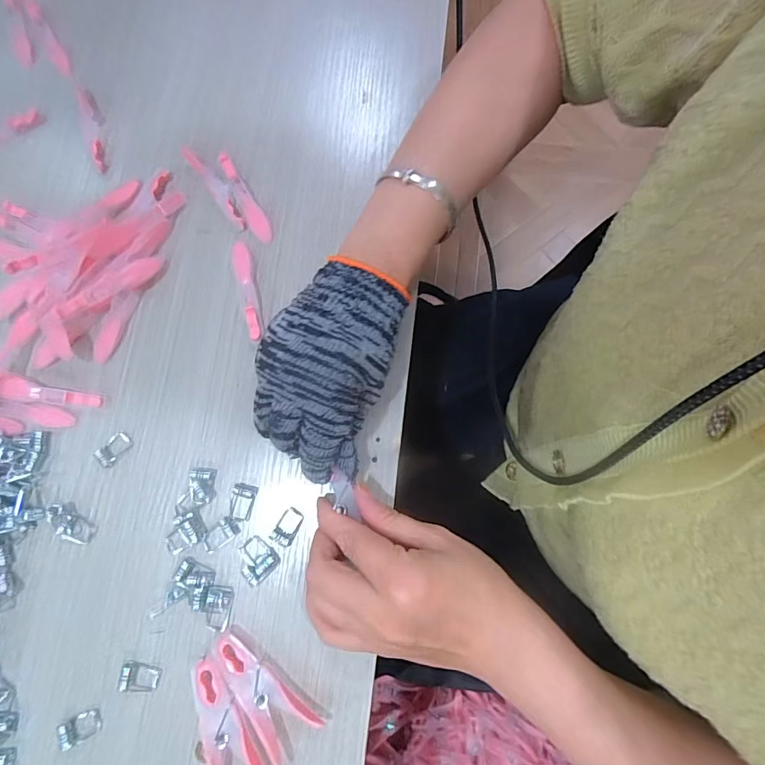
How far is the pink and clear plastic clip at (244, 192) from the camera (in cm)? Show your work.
Edge pixels: (218, 156), (270, 242)
Physical size ~ 7.4 cm
Size in pixels = sqrt((270 - 218)**2 + (242 - 156)**2) = 100 px
Focal length ~ 440 px
Depth = focal length * physical size / size in pixels = 440 * 7.4 / 100 = 32.6 cm
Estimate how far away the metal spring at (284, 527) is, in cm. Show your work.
Edge pixels: (297, 509), (277, 544)
Physical size ~ 2.6 cm
Size in pixels = sqrt((297 - 277)**2 + (544 - 509)**2) = 40 px
Depth = focal length * physical size / size in pixels = 440 * 2.6 / 40 = 28.6 cm
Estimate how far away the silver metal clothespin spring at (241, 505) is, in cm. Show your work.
Edge pixels: (247, 484), (236, 521)
Physical size ~ 2.5 cm
Size in pixels = sqrt((247 - 236)**2 + (521 - 484)**2) = 39 px
Depth = focal length * physical size / size in pixels = 440 * 2.5 / 39 = 28.2 cm
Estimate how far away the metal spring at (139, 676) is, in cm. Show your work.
Edge pixels: (119, 675), (161, 675)
Physical size ~ 2.6 cm
Size in pixels = 161 - 119 = 42 px
Depth = focal length * physical size / size in pixels = 440 * 2.6 / 42 = 27.2 cm
